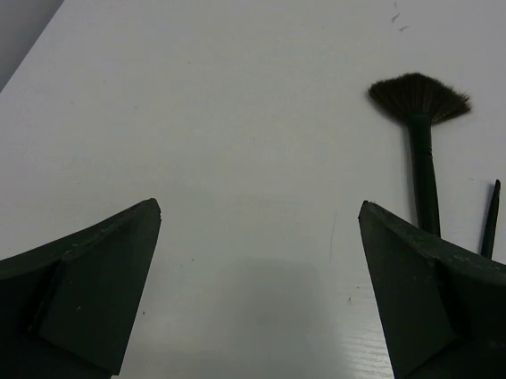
The lateral offset of the thin black brush near x=488, y=238 from the gripper fingertips is 144 mm right.
The horizontal offset in the image from the tool tip to the black fan brush near x=415, y=98 is 121 mm right.
From the viewpoint of this photo, the black fan brush near x=415, y=98 is 280 mm away.
Along the gripper's pointing direction, the thin black brush near x=488, y=238 lies ahead of the fingertips by 24 mm.
